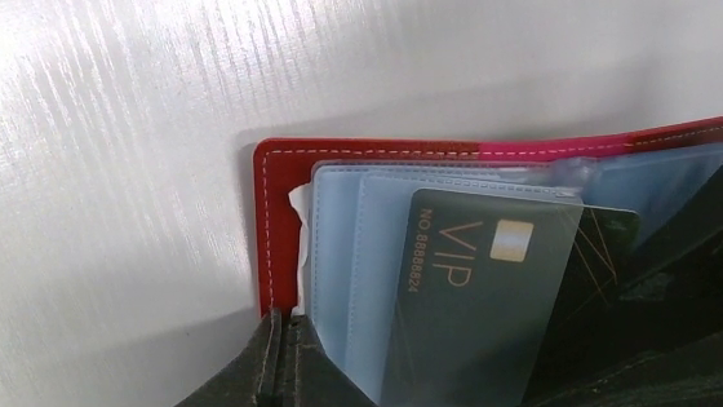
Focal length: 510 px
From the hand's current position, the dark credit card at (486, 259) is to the right.
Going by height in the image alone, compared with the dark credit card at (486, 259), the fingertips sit lower.
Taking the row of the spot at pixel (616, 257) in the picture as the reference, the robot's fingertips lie below it.
